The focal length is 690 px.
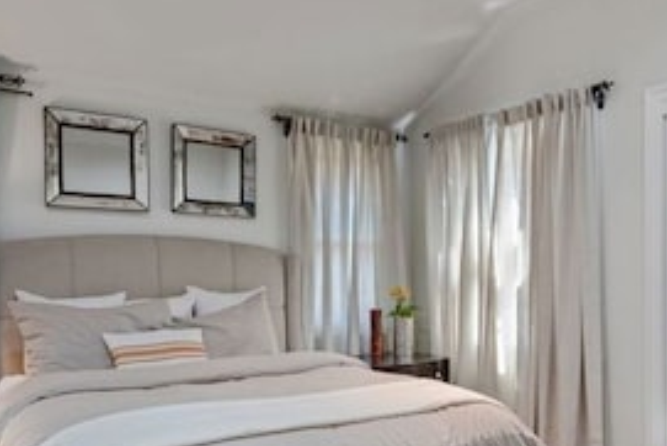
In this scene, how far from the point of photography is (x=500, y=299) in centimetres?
399

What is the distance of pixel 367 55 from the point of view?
13.9ft

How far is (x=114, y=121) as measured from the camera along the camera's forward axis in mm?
4091

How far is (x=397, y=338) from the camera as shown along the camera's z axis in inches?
180

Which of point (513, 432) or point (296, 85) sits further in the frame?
point (296, 85)

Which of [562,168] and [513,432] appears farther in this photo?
[562,168]

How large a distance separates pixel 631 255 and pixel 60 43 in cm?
303

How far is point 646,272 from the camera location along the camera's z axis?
314cm

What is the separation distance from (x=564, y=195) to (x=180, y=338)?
2.06 meters

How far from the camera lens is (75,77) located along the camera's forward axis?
4019 millimetres

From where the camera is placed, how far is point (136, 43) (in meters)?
3.85

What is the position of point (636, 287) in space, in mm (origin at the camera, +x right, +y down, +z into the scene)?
(1511, 318, 3196)

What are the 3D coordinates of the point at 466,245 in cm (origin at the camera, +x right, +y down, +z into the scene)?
(86, 14, 424)

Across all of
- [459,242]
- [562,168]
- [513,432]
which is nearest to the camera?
[513,432]

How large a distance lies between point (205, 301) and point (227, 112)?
48.6 inches

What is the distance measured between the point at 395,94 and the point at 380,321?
59.5 inches

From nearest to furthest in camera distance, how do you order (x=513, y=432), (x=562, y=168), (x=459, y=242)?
(x=513, y=432) → (x=562, y=168) → (x=459, y=242)

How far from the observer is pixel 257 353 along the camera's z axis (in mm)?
3694

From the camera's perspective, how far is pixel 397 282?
4.74 metres

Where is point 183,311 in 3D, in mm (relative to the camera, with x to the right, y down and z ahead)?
(-742, 472, 3771)

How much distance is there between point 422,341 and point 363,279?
0.60 meters

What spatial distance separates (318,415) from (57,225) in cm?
226
